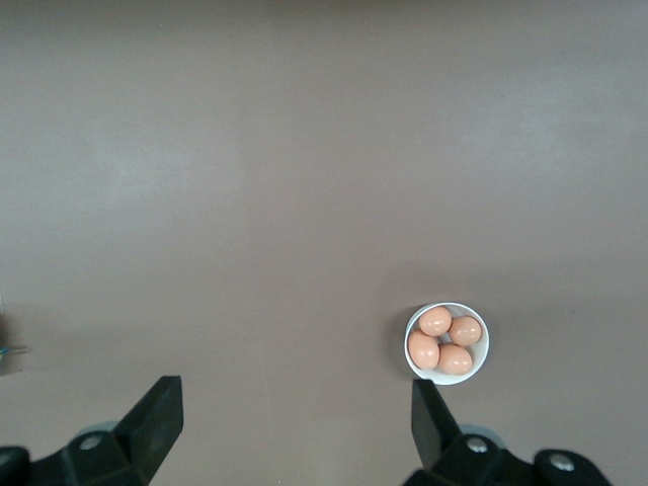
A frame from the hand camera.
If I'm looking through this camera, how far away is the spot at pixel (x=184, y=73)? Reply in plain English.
Estimated at 54.0 cm.

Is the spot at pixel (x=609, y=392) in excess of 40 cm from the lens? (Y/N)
Y

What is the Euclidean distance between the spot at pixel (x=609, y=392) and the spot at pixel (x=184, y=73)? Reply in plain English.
79.0 cm

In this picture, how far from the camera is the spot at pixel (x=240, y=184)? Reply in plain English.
Its depth is about 55.8 cm.

